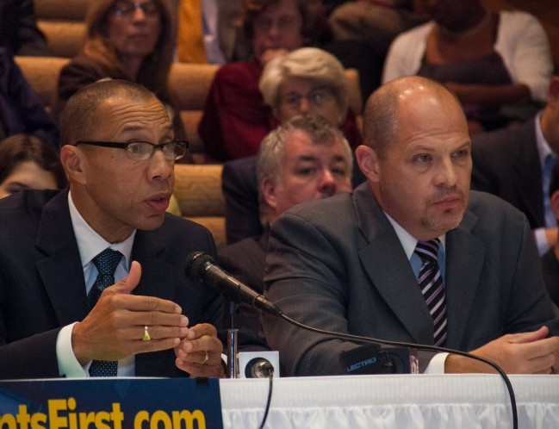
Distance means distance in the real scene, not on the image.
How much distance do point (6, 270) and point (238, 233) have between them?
11.3ft

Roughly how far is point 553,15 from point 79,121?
26.2 ft

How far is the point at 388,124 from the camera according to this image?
5.45 metres

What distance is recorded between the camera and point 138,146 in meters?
5.02

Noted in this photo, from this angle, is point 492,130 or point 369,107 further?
point 492,130

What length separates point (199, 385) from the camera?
3.52 meters

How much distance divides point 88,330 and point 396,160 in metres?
1.54

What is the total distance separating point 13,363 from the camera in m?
4.27

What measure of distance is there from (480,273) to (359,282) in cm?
39

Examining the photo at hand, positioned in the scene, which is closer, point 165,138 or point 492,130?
point 165,138

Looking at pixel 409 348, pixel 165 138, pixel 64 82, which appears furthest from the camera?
pixel 64 82

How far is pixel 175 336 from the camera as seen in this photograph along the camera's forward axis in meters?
3.97

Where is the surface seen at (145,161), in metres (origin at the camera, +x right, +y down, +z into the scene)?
(-0.33, -0.13, 4.99)

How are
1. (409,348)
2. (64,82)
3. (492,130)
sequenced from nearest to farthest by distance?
(409,348), (64,82), (492,130)

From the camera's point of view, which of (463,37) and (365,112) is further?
(463,37)

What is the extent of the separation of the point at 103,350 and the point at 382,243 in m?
1.46

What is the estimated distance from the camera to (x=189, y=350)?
420 cm

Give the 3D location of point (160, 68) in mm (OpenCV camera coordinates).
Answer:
(-542, -666, 9211)

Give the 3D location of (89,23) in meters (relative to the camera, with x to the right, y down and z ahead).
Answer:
(-0.86, -0.86, 9.09)

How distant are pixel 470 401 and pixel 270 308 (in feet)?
1.37

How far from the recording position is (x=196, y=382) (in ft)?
11.5

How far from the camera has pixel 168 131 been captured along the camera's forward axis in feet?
16.8

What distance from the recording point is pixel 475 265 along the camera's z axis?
17.8 feet
